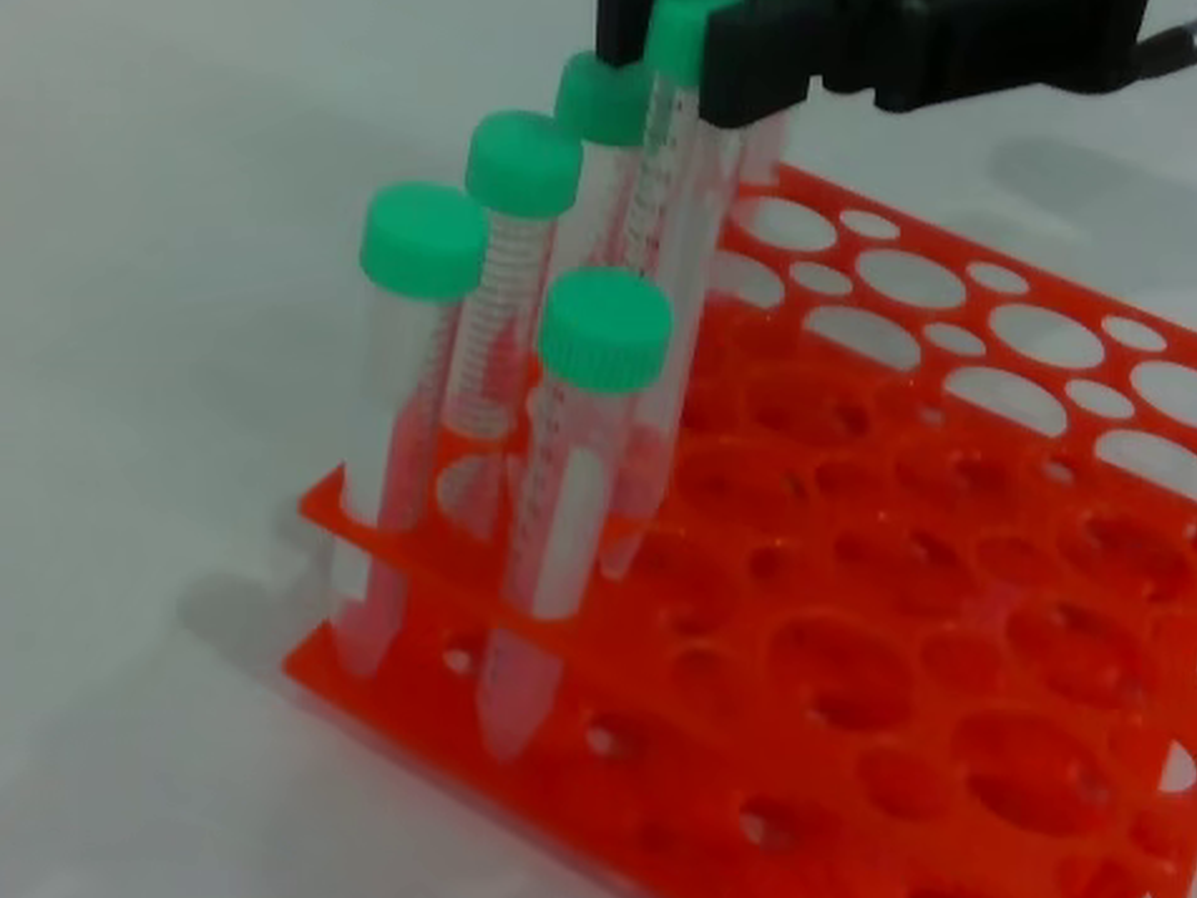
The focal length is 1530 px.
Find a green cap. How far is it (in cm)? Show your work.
Location: (607, 320)
Opposite edges: (544, 315), (666, 345)
Apparent size = √((666 − 544)² + (345 − 315)²) = 126 px
Physical size ≈ 2.0 cm
Distance = focal length × physical size ÷ apparent size = 1530 × 2.0 ÷ 126 = 24.3 cm
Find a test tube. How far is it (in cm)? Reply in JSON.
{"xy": [423, 230], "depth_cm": 24.8}
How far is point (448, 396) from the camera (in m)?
0.305
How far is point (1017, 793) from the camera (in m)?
0.290
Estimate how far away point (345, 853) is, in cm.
29.5
